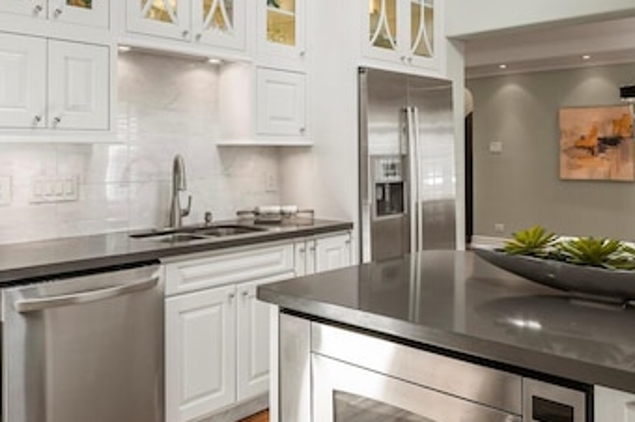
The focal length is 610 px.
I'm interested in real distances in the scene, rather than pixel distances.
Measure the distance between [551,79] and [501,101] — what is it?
0.77 meters

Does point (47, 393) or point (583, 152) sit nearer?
point (47, 393)

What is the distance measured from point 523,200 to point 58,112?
6.71 metres

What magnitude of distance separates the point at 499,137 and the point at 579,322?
7.38 metres

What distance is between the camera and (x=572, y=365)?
1.08 meters

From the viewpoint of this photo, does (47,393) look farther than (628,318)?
Yes

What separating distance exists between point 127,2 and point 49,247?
1175 millimetres

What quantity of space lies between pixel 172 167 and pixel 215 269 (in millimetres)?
785

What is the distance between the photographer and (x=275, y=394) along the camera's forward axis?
1.71m

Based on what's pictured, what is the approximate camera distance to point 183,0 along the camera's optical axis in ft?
10.0

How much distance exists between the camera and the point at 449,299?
59.8 inches

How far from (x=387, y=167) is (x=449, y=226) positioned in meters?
0.76

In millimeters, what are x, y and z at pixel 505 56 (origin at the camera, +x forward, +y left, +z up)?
(7487, -2427, 1987)

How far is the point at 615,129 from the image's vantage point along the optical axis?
7.20 meters

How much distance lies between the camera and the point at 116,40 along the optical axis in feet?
9.30

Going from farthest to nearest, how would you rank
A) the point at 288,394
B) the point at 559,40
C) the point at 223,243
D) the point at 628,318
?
the point at 559,40
the point at 223,243
the point at 288,394
the point at 628,318

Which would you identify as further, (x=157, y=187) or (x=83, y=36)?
(x=157, y=187)

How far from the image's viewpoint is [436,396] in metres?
1.33

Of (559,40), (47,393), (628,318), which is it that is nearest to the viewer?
(628,318)

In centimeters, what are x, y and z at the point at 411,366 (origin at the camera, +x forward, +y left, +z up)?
(136, -21, -34)

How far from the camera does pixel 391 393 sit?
1.41 m

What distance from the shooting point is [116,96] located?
2895 mm

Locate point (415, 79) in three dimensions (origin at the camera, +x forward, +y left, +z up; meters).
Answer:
(3.92, -0.66, 0.88)
